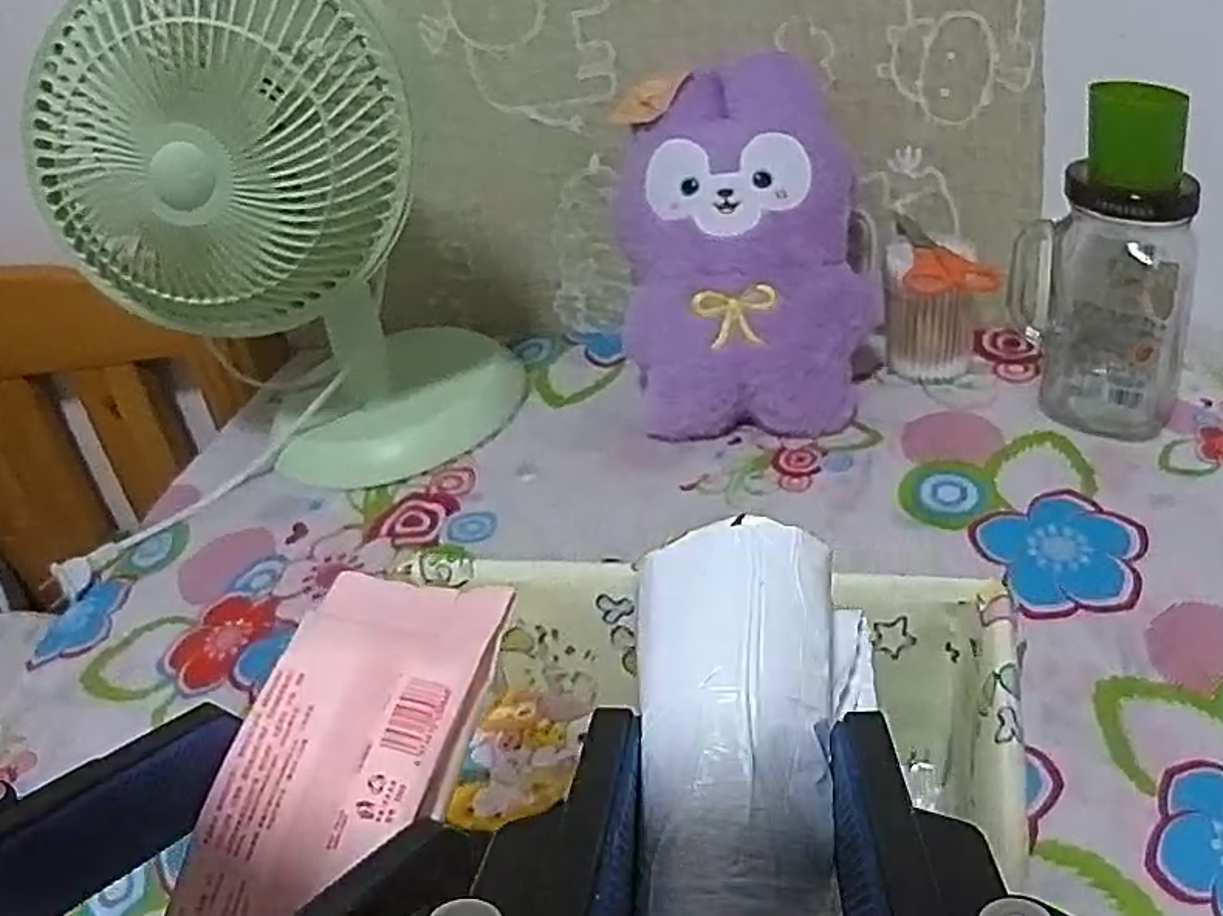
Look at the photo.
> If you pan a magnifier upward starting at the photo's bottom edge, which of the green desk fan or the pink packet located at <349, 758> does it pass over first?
the pink packet
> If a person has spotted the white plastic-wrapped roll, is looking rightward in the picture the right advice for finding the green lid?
yes
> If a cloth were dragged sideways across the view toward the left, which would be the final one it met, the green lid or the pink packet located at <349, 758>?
the pink packet
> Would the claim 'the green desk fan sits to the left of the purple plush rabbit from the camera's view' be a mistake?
no
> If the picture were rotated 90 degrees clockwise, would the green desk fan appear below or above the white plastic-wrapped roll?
above
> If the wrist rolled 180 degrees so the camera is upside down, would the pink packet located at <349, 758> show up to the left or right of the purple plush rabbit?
right
